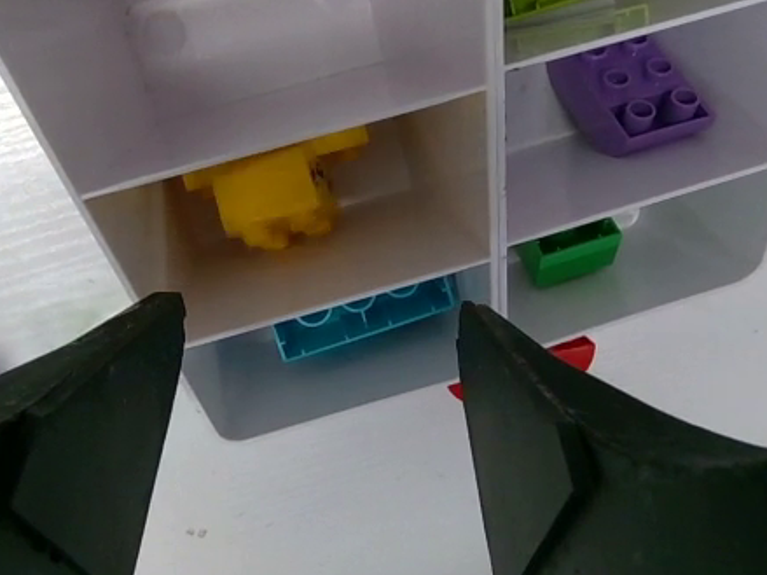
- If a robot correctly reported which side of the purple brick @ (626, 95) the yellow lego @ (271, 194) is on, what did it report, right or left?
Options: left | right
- left
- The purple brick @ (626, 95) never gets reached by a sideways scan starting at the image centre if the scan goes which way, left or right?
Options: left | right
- left
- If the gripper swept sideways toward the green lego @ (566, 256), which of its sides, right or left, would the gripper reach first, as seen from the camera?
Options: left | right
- left
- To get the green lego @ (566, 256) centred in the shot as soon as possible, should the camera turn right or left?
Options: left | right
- right
